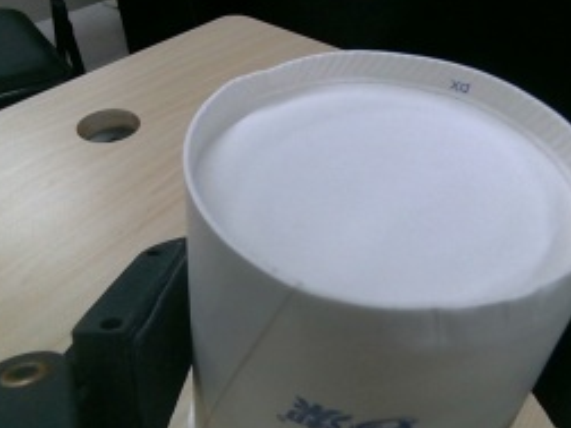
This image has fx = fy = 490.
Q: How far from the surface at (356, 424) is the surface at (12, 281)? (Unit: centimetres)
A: Around 28.1 cm
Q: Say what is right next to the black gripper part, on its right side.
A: The white round container is right next to the black gripper part.
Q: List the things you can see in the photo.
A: A white round container with blue markings, a light wooden table with a round hole, black gripper parts and part of a dark chair are in view.
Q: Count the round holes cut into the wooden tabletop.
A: There is one round hole in the tabletop.
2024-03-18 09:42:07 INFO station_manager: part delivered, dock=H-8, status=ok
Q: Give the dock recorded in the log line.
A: Dock H-8
